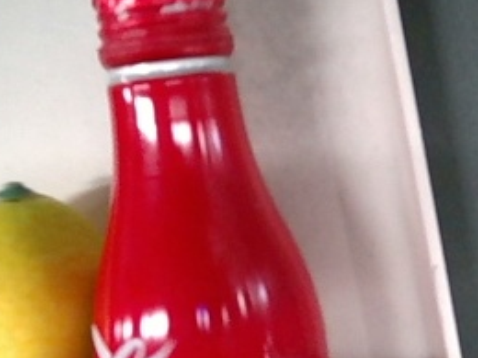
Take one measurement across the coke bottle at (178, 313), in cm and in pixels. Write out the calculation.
Actual span ~ 4.9 cm
Edge pixels: (92, 323), (317, 298)
Span in the image = sqrt((317 - 92)**2 + (323 - 298)**2) = 226 px
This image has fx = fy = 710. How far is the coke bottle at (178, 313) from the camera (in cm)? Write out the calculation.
Depth = focal length * actual span / span in the image = 710 * 4.9 / 226 = 15.4 cm
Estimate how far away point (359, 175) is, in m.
0.19
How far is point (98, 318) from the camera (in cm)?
15.1
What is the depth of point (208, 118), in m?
0.15
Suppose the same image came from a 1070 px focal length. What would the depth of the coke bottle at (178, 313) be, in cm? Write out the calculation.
Depth = focal length * actual span / span in the image = 1070 * 4.9 / 226 = 23.2 cm
